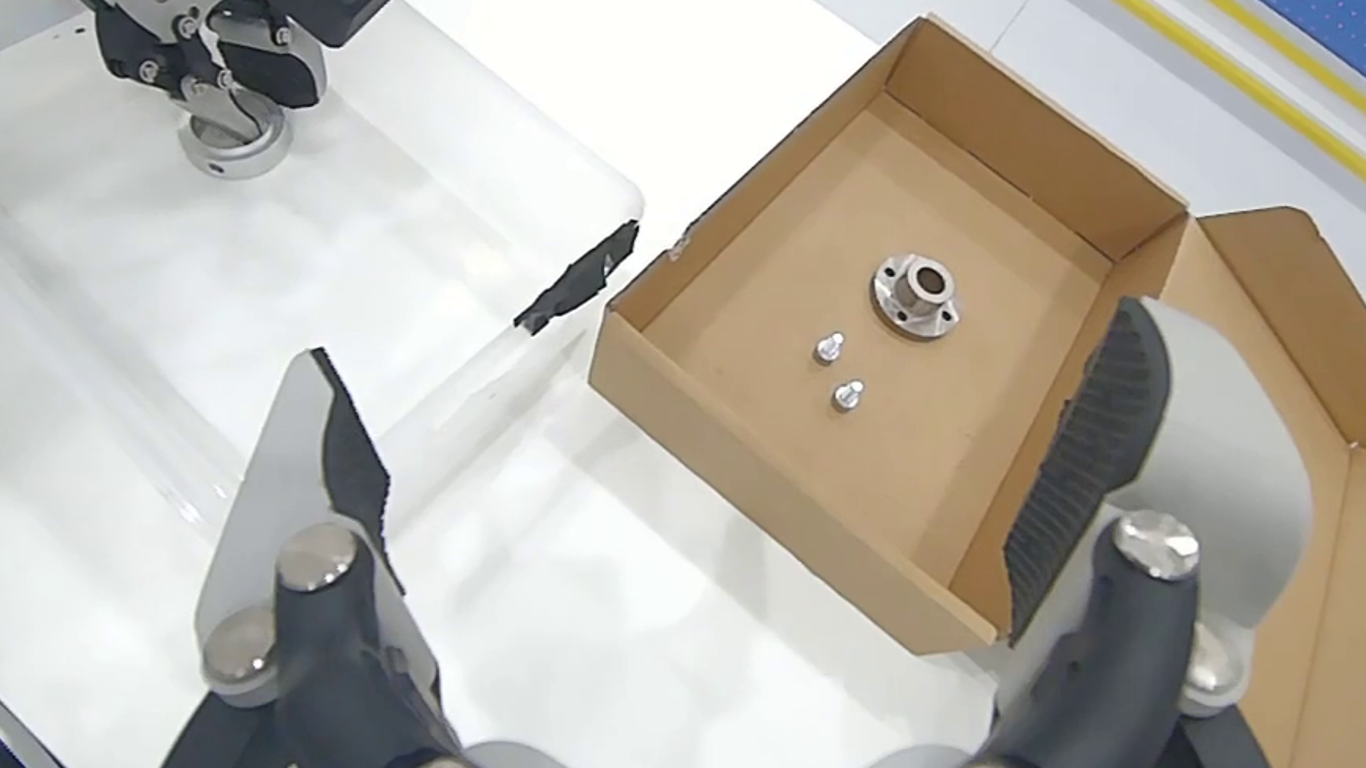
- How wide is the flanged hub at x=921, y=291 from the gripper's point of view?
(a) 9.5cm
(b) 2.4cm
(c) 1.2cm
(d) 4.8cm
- (d) 4.8cm
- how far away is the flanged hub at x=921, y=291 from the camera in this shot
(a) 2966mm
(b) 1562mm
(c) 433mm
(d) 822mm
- (c) 433mm
